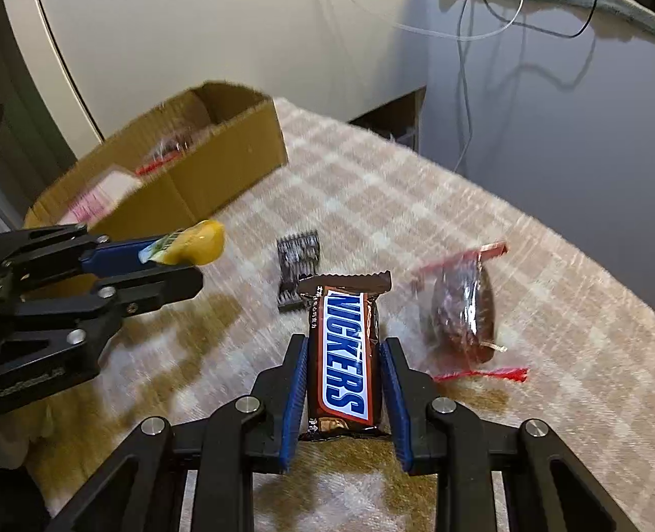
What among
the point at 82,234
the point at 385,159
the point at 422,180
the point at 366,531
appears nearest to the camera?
the point at 366,531

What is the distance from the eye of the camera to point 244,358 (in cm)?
16.6

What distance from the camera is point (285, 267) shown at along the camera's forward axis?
19.3 cm

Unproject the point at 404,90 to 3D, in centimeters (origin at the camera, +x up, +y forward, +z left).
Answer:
(37.5, 58.2, -16.0)

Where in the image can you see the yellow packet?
(192, 249)

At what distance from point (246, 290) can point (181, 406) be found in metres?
0.083

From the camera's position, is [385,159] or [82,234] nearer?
[82,234]

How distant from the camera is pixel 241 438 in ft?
0.214

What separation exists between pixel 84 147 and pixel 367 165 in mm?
337

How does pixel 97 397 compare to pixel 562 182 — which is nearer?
pixel 97 397

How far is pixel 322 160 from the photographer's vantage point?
0.260 m

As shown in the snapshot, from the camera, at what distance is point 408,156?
248 mm

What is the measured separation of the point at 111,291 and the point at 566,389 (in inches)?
8.73

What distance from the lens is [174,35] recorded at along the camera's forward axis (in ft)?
0.895

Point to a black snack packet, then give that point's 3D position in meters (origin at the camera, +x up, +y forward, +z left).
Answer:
(297,268), at (-0.001, 0.189, 0.018)

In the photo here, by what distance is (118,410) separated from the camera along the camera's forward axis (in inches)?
5.95

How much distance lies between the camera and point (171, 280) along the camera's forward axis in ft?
0.432

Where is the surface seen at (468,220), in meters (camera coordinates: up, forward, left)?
(0.031, 0.196, -0.095)

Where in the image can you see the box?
(217,164)

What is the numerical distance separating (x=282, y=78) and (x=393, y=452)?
0.480 meters
